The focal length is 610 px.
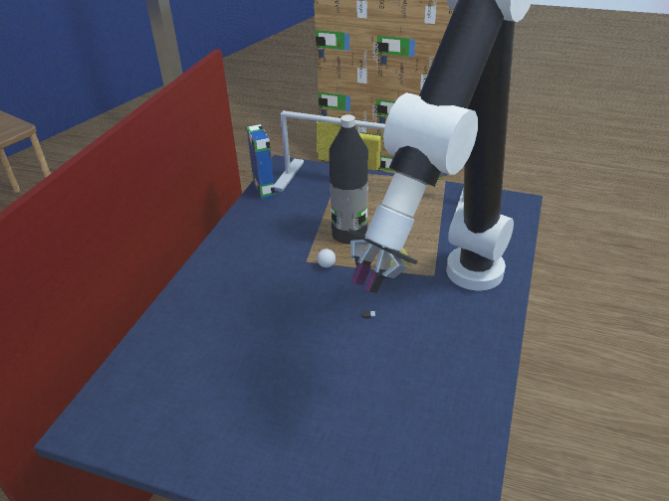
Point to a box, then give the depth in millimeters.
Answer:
(261, 161), 1569 millimeters

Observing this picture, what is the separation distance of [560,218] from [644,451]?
1.209 metres

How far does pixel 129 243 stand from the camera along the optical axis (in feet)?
4.731

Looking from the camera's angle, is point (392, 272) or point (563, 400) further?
point (563, 400)

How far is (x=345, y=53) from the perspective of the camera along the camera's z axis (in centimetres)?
274.0

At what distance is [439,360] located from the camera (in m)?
1.183

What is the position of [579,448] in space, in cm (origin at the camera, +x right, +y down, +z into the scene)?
(74.5, 60.3, 185.4)

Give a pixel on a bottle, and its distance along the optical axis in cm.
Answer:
[348, 182], 136.5 cm

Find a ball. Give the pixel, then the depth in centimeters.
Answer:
[326, 257], 137.9 centimeters

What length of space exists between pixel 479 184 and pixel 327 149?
569mm

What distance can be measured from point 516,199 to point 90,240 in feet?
3.445

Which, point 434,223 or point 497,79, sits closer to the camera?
point 497,79

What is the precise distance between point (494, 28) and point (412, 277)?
0.625m

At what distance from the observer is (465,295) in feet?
4.342

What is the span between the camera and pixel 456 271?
1.334m

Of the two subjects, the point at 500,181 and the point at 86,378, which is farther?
the point at 86,378

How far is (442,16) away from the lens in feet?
8.221

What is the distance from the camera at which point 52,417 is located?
1.292 metres

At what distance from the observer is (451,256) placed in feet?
4.505

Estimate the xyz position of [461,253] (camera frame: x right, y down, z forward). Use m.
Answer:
(0.279, 0.008, 1.340)
